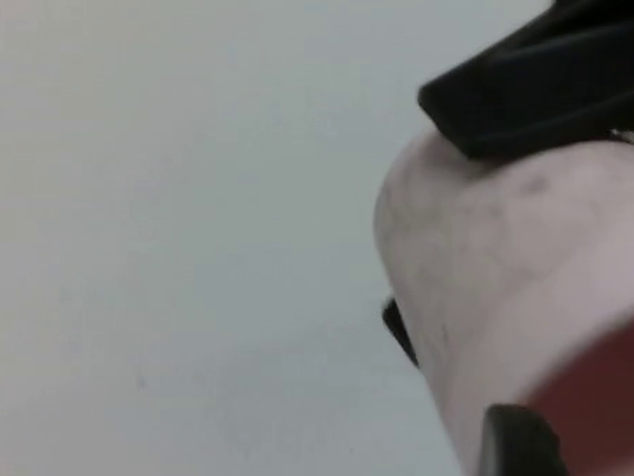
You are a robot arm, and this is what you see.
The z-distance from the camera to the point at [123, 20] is 411 mm.
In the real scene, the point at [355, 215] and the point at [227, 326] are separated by 98 mm, point to point.
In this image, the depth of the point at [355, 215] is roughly 493 mm.
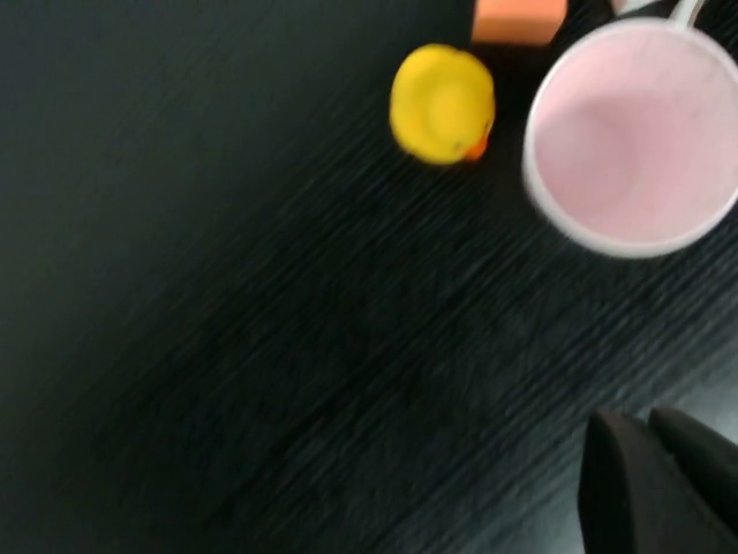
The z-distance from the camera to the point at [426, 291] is 326 mm.
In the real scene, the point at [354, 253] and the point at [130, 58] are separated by 143 mm, point to point.
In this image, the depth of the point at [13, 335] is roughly 340 mm.
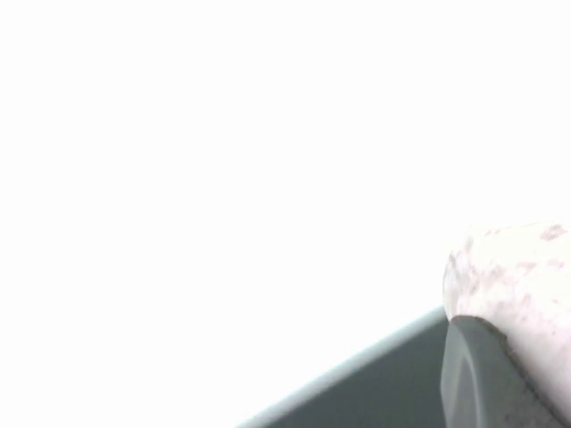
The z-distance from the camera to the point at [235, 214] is 534 mm.
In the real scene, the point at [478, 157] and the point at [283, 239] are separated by 272 mm, point to point.
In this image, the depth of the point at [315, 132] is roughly 544 mm.
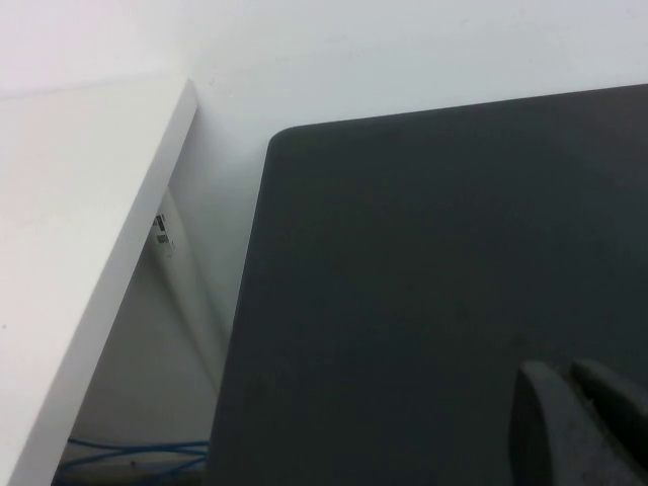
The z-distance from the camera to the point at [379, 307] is 416 mm.
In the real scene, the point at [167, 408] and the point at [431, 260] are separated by 517 mm, point to point.
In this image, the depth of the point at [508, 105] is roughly 598 mm.
